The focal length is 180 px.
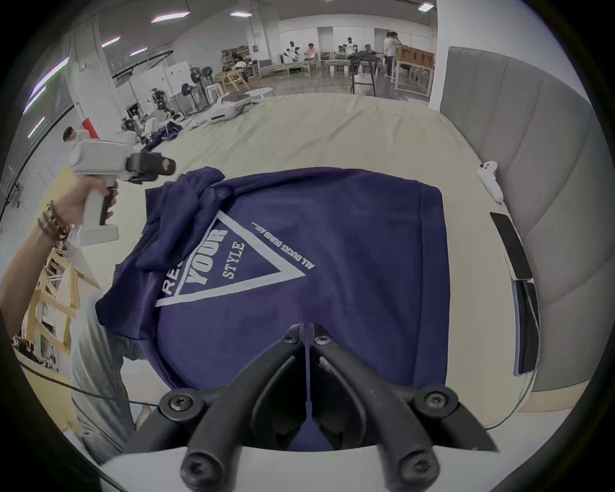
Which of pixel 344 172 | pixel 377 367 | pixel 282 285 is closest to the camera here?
pixel 377 367

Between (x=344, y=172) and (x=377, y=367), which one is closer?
(x=377, y=367)

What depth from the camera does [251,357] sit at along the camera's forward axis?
6.99 inches

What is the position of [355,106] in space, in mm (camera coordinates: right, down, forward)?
(181, -534, 544)

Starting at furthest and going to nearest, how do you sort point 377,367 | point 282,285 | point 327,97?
point 327,97 → point 282,285 → point 377,367

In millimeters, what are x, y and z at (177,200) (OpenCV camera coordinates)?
(-258, -92, 296)

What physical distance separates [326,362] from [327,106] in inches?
29.62

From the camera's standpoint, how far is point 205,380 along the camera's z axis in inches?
6.40

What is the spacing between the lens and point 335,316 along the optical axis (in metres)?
0.192

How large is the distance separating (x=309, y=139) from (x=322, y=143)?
0.132 ft

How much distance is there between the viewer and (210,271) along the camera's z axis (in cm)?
24.4

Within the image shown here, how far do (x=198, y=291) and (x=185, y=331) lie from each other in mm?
62

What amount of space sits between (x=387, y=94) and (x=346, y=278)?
139.06 inches

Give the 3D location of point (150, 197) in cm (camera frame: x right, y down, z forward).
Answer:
(-36.6, -11.4, 31.0)

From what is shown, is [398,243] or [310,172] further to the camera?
[310,172]

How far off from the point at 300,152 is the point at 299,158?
1.03 inches

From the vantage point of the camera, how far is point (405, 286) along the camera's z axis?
19.8 centimetres

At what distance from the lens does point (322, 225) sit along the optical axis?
0.260 meters

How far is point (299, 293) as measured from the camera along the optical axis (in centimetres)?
21.3

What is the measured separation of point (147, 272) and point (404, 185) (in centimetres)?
46.5

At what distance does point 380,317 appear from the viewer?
0.183 meters

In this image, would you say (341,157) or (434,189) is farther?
(341,157)

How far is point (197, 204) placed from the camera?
0.285 metres
